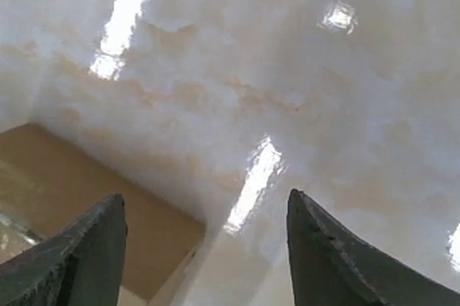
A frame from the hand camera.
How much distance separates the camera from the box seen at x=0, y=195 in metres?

0.197

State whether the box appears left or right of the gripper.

left

